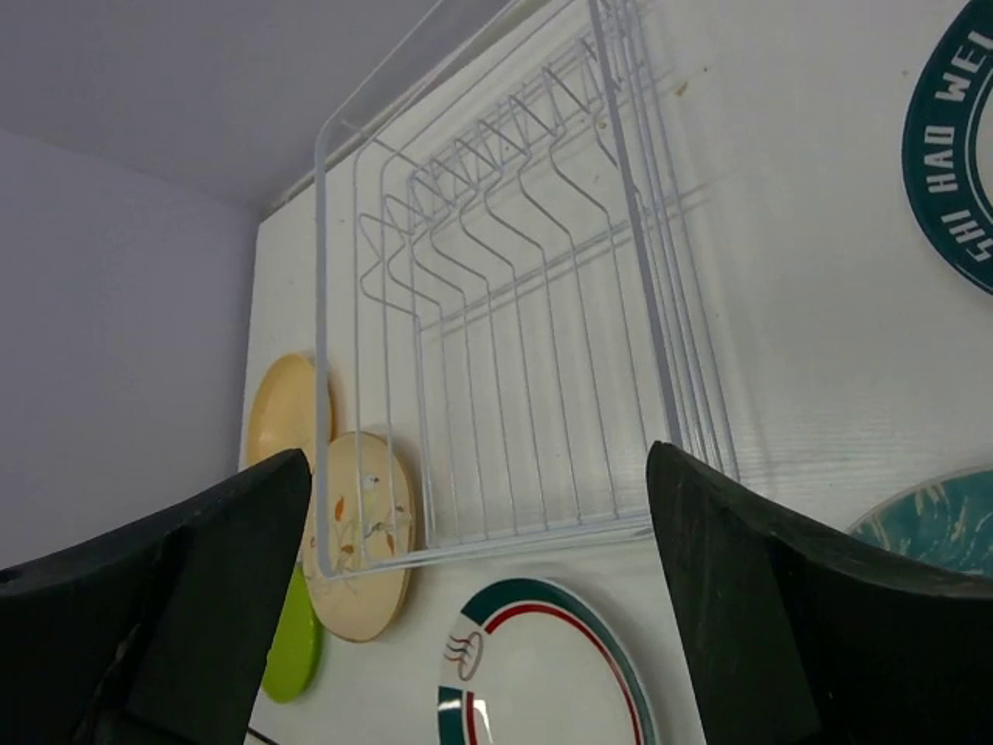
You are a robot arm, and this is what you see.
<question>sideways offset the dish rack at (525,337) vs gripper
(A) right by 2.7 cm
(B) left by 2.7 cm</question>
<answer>A</answer>
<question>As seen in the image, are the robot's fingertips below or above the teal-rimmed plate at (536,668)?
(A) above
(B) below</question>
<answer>A</answer>
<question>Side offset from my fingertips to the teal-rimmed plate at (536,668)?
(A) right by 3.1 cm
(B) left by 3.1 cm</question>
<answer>A</answer>
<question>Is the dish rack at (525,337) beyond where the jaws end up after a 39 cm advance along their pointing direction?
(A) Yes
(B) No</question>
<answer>B</answer>
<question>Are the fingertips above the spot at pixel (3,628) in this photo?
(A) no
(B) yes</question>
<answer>B</answer>
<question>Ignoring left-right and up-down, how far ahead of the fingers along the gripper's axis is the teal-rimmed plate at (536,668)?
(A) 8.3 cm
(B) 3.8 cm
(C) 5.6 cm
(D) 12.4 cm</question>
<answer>B</answer>
